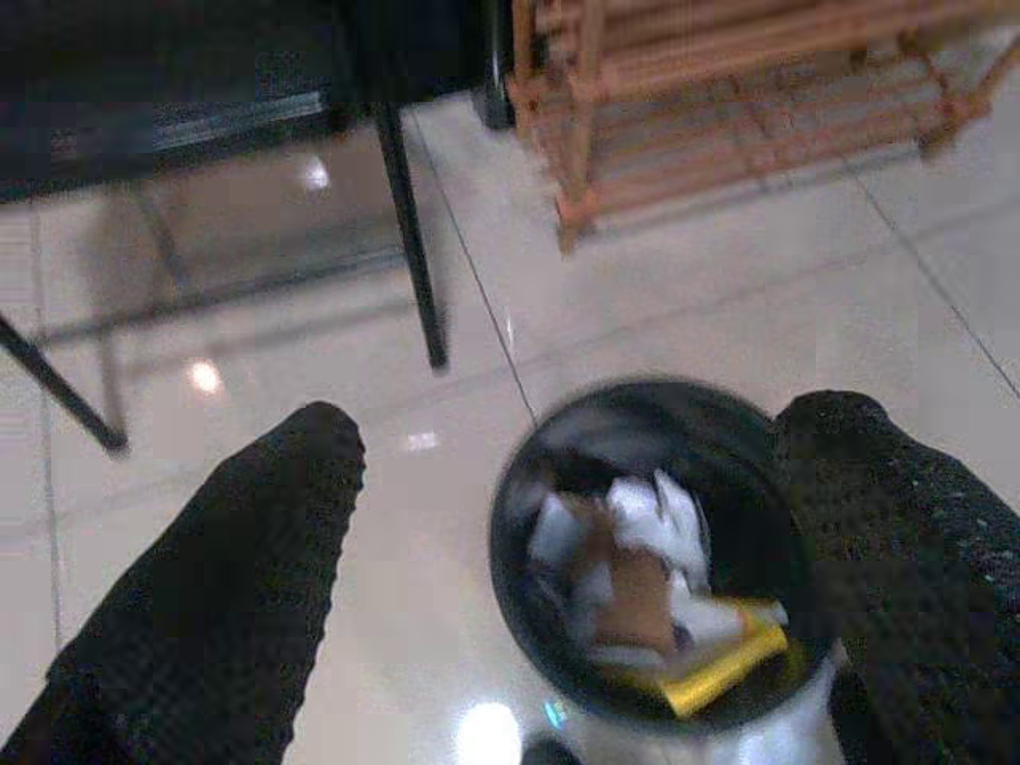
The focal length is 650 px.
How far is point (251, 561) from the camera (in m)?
0.068
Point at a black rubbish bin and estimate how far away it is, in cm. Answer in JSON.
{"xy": [710, 439], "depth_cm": 54.0}
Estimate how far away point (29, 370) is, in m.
0.626
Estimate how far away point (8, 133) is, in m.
0.448
